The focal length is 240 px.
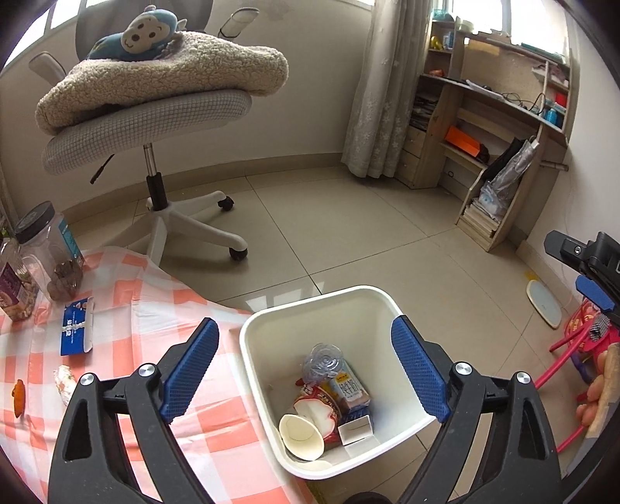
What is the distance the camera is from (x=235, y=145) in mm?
1082

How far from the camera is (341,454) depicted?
0.292 m

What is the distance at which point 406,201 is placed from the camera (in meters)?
1.177

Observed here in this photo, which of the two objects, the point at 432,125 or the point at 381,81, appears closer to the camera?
the point at 381,81

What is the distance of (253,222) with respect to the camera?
0.899m

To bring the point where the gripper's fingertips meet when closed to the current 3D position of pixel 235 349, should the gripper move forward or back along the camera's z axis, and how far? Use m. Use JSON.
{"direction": "forward", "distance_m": 0.140}

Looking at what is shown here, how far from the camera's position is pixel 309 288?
0.691 m

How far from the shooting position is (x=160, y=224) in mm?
625

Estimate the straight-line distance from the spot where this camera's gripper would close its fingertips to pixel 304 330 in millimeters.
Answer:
227

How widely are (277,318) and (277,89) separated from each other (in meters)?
0.484

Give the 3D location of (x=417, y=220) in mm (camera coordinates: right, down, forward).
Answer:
(538, -174, 1048)

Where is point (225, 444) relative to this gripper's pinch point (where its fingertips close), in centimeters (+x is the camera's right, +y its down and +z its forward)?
(-8.1, 15.8, 4.8)

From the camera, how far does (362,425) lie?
31.6cm

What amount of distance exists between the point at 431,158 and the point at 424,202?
0.295 m

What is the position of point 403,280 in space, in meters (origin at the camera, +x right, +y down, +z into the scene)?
(0.331, 0.078, 0.752)

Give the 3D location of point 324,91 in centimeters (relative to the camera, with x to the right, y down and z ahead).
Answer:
(10.6, -89.1, 106.2)

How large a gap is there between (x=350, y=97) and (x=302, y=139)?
394 millimetres

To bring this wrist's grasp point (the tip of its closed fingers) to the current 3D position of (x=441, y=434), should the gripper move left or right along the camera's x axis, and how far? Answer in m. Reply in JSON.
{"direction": "right", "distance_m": 0.038}

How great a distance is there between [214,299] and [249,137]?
0.861 metres

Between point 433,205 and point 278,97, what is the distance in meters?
1.014

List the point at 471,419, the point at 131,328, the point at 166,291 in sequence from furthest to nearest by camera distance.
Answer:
the point at 166,291
the point at 131,328
the point at 471,419

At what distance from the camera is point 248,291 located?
0.660 m

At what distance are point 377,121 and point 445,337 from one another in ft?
3.280

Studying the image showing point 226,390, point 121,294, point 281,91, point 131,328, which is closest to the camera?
point 226,390

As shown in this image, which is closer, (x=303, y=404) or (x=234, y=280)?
(x=303, y=404)

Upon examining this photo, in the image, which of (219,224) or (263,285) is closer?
(263,285)

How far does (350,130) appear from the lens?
1.145 metres
